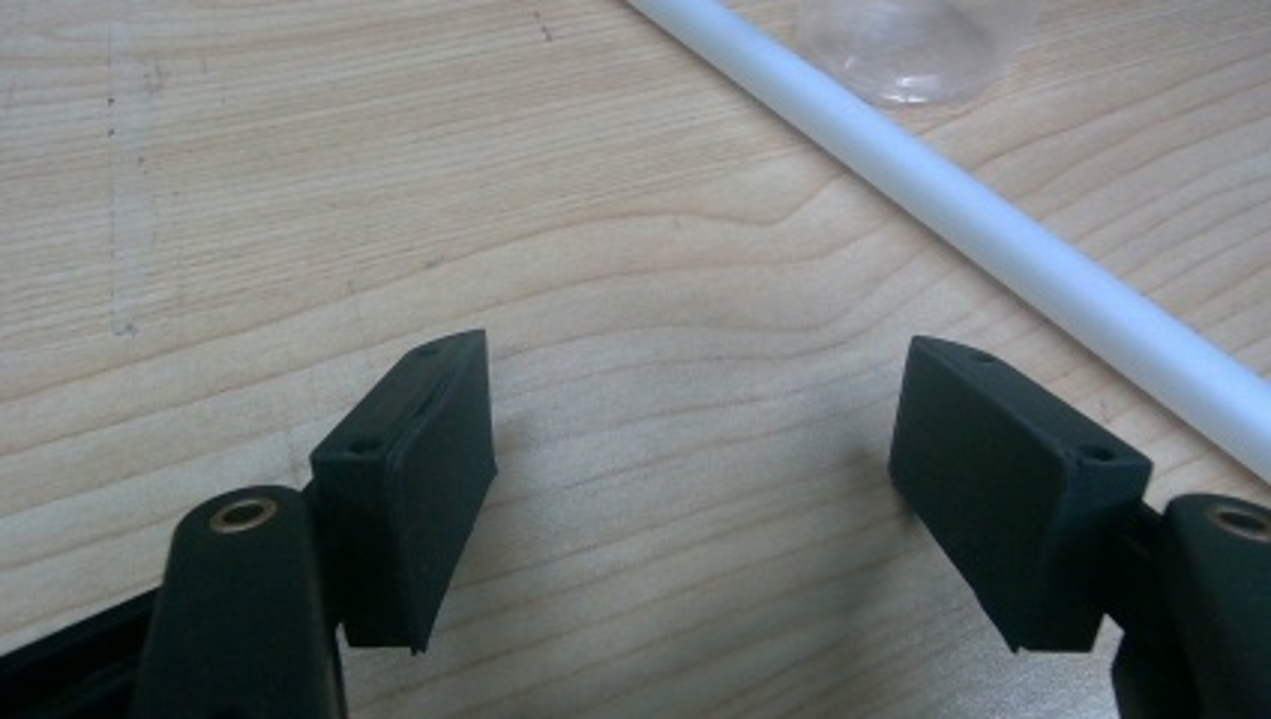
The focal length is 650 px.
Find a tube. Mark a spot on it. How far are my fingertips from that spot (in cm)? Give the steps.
Where the fingertips would meet: pixel (694, 397), depth: about 11.2 cm
Tube: pixel (990, 232), depth: about 11.9 cm
Forward = object depth - fingertip depth = 11.9 - 11.2 = 0.7 cm
Right of the fingertips: about 5.5 cm
Down from the fingertips: about -3.0 cm
Distance = sqrt(forward^2 + right^2 + down^2) = sqrt(0.7^2 + 5.5^2 + (-3.0)^2) = 6.3 cm
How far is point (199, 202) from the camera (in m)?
0.13
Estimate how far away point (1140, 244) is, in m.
0.13
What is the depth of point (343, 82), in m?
0.15
